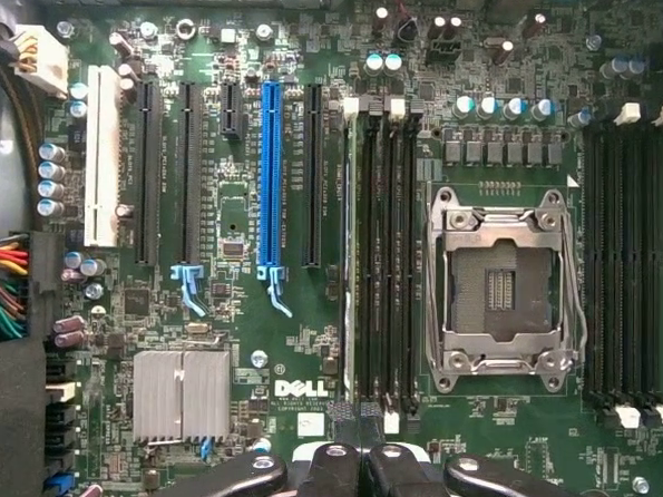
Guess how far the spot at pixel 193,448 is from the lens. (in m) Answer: That's 0.217 meters.
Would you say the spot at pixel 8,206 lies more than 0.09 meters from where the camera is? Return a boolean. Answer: true
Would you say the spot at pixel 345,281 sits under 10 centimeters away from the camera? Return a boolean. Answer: false
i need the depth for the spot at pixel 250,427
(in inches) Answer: Its depth is about 8.6 inches.
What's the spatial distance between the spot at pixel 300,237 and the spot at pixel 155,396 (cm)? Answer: Best guess: 10.3 centimeters.
